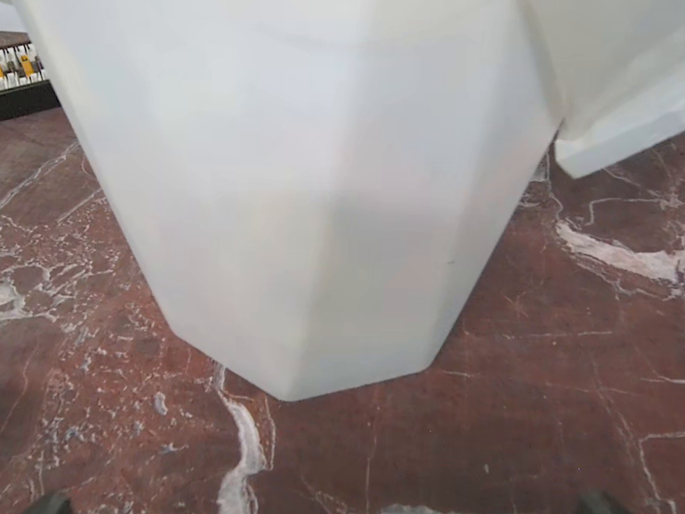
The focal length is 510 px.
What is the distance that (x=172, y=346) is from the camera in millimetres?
230

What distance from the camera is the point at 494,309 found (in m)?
0.25

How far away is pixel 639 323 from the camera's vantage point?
0.25 metres

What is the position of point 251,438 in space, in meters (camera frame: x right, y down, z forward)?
(-0.037, 0.066, 0.205)

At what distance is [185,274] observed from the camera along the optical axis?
0.17 metres

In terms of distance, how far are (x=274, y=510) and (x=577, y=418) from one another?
0.13m

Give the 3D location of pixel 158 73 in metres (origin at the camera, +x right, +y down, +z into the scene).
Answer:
(-0.038, -0.035, 0.101)

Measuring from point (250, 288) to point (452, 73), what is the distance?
0.288 feet

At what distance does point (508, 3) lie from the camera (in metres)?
0.09

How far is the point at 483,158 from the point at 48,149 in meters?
0.29

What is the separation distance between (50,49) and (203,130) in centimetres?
4.2

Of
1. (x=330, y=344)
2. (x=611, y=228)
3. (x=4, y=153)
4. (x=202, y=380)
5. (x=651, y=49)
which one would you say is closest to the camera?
(x=651, y=49)

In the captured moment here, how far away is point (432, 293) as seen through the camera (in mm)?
174

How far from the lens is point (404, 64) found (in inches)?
3.79

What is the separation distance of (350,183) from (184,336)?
0.14 metres

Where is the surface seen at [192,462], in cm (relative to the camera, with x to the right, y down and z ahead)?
(-5.8, 7.3, 19.8)

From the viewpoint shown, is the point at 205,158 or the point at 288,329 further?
the point at 288,329

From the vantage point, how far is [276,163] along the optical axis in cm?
11.5

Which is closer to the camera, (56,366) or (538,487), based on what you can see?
(538,487)

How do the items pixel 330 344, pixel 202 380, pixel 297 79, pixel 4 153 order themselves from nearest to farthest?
pixel 297 79, pixel 330 344, pixel 202 380, pixel 4 153

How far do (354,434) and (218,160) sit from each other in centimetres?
13.0

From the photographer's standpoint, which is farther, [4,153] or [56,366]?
[4,153]

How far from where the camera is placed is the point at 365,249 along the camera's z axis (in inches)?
5.61
